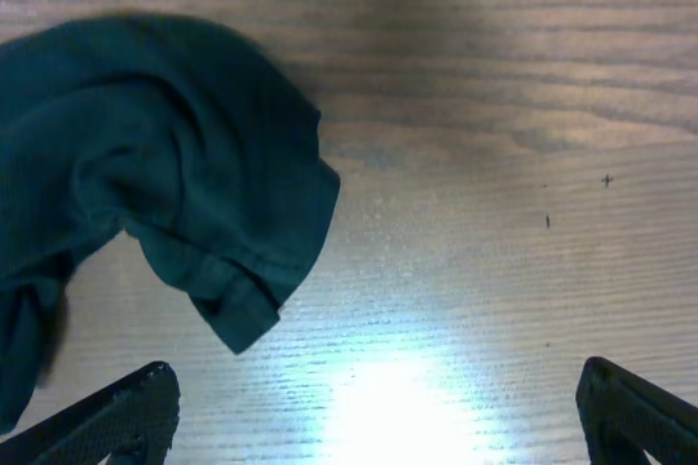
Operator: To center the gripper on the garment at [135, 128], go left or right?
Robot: left
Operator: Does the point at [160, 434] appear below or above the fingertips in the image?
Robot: Below
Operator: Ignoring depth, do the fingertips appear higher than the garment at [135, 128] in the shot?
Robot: No
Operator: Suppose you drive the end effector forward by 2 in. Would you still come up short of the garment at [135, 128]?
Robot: Yes
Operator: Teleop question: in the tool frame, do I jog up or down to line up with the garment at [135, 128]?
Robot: Up
